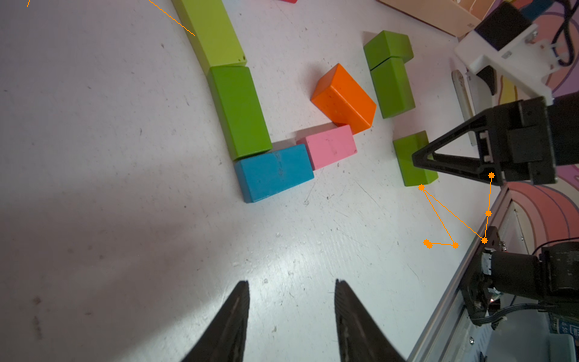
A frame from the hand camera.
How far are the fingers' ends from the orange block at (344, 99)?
about 6.1 inches

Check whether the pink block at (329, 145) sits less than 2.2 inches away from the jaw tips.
no

